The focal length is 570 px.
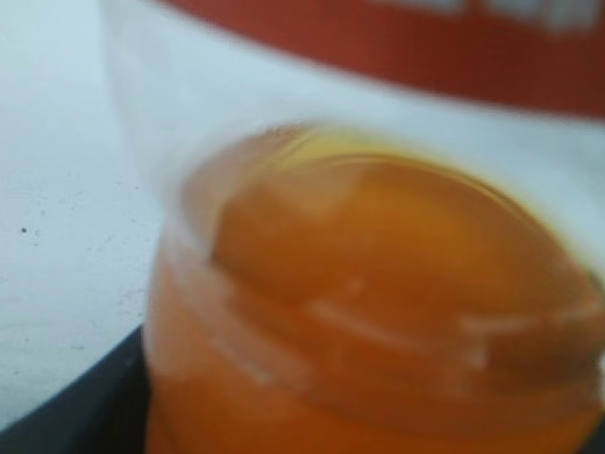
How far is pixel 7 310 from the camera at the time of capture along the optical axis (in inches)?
5.67

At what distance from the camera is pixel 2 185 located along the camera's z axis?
18.1 cm

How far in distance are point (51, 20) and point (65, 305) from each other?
7.38 inches

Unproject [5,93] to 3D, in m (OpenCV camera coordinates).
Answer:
(-0.116, -0.052, 0.225)

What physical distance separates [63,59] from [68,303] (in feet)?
0.471

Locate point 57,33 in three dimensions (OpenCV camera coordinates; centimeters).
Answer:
(-11.4, -9.0, 26.7)

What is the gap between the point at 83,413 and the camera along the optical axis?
0.258ft

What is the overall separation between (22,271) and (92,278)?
18 mm

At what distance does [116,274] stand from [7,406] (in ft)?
0.138

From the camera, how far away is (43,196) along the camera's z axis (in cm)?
17.9

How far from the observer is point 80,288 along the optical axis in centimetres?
15.1

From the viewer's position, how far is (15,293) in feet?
0.487

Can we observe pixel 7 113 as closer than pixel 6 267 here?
No

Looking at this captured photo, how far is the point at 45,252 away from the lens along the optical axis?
160 mm

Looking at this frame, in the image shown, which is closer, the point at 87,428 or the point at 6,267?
the point at 87,428

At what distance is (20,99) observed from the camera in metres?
0.223

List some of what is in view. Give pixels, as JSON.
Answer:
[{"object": "blurred orange bottle", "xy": [401, 299]}]
